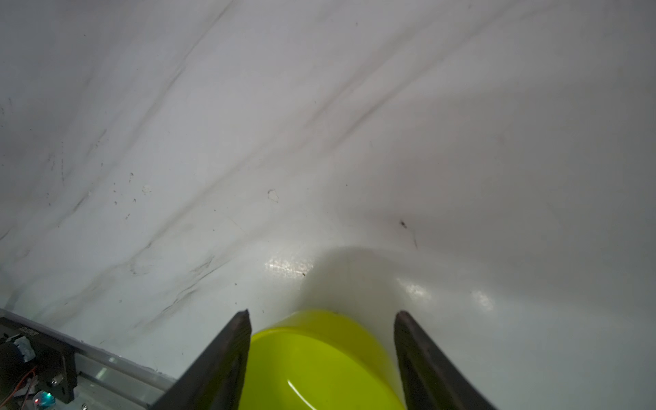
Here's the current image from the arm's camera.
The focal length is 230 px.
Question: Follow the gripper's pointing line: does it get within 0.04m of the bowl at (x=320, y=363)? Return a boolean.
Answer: false

